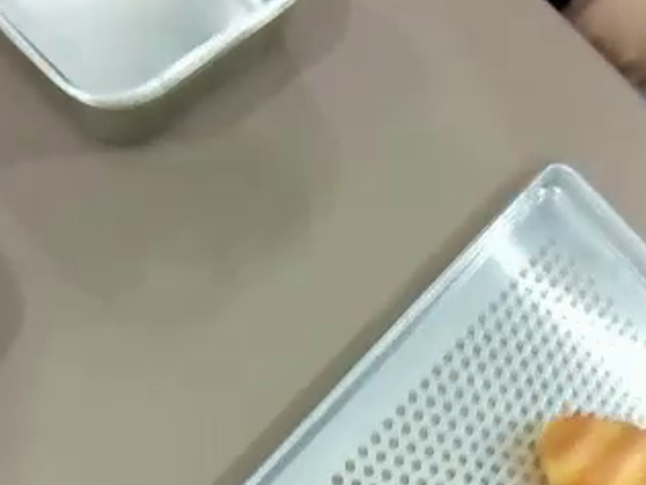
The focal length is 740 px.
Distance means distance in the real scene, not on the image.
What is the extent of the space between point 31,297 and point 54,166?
59mm

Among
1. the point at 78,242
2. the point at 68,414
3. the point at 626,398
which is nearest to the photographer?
the point at 68,414

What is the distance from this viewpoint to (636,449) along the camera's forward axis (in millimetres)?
284

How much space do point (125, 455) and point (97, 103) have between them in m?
0.139

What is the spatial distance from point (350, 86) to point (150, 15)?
0.103 metres

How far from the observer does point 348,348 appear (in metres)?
0.314

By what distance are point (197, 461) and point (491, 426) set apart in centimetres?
12.9

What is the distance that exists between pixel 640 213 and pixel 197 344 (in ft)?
0.768

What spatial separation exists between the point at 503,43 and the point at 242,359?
21.4cm

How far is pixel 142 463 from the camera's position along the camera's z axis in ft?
0.932

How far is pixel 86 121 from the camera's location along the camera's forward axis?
0.297 meters

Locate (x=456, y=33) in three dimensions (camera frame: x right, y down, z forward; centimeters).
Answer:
(6.9, -11.0, 37.3)

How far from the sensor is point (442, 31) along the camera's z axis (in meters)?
0.372

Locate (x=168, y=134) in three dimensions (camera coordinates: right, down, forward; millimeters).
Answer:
(-69, -50, 328)

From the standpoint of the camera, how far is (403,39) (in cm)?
36.5

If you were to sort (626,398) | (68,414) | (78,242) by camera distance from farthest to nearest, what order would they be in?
(626,398), (78,242), (68,414)

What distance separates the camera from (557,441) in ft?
0.966

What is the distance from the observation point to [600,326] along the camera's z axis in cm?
33.9

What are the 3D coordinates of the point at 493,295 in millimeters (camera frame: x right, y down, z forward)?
(78, 23, 332)

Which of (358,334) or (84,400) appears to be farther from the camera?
(358,334)

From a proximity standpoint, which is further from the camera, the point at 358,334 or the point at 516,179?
the point at 516,179

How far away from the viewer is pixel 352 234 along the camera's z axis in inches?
12.96

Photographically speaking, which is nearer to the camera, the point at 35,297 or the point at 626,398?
the point at 35,297
